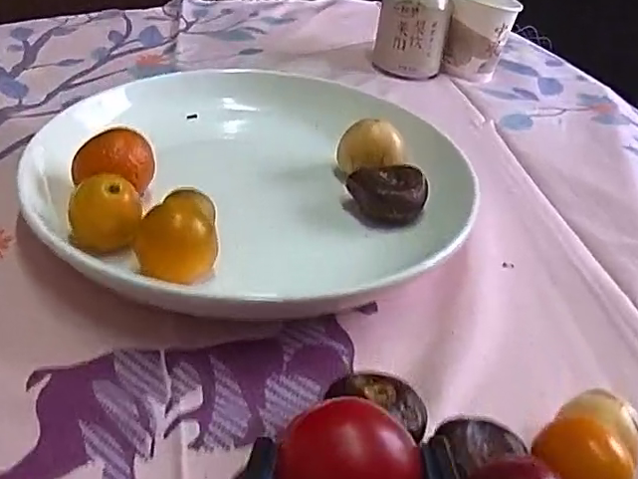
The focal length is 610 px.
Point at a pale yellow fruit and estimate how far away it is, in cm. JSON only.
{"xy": [369, 142], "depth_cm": 35.1}
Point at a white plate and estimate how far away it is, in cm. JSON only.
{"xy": [254, 137], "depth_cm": 39.7}
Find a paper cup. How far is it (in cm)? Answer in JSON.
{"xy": [481, 12], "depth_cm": 50.5}
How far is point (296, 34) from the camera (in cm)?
58.5
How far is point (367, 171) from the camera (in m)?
0.341
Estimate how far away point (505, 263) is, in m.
0.341
